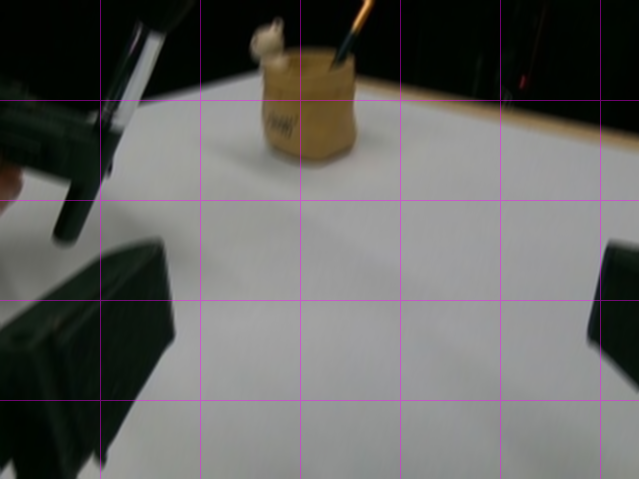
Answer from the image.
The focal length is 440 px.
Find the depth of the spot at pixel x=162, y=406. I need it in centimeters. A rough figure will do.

18

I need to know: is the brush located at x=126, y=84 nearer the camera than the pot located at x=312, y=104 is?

Yes

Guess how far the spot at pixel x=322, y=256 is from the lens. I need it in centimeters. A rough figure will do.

26

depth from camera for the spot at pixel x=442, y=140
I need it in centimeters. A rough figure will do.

40

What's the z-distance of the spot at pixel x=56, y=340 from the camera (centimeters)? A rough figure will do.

6

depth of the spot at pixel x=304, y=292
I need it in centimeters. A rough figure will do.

23

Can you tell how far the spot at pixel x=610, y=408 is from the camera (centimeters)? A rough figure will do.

16

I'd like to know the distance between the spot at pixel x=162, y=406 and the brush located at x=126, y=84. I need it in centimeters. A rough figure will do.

14

